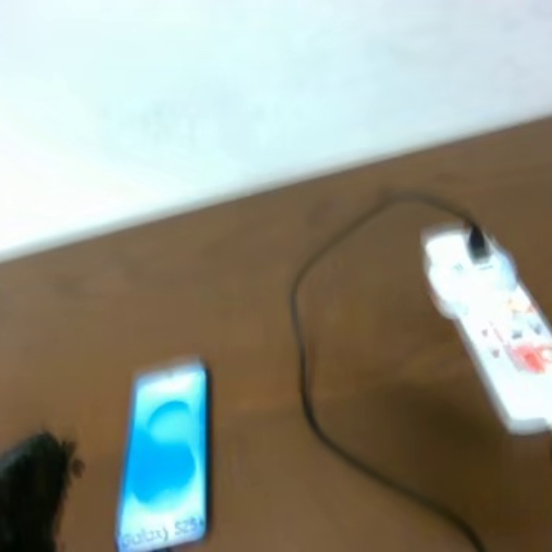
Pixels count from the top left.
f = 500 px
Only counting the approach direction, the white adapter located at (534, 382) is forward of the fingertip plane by 8.9 in.
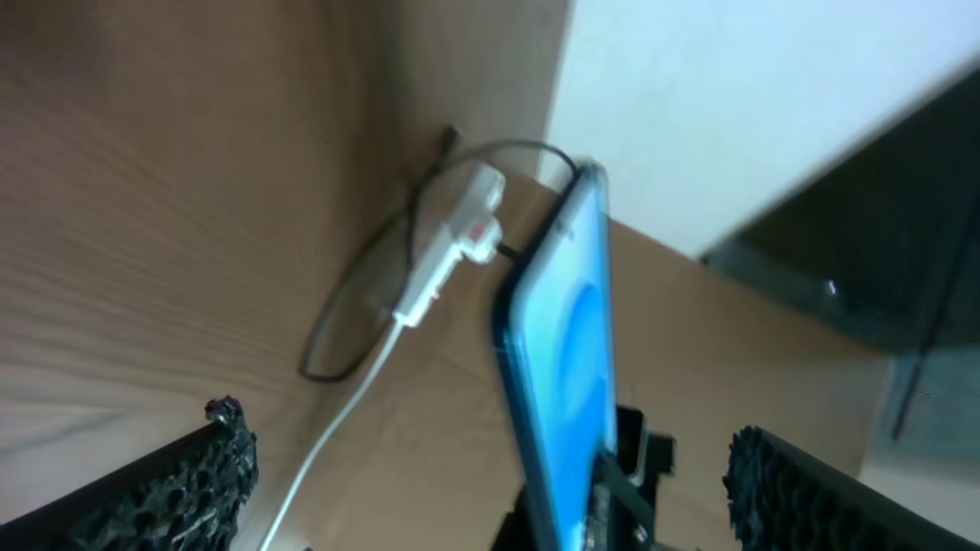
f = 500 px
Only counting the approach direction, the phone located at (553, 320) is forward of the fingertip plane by 1.7 in.
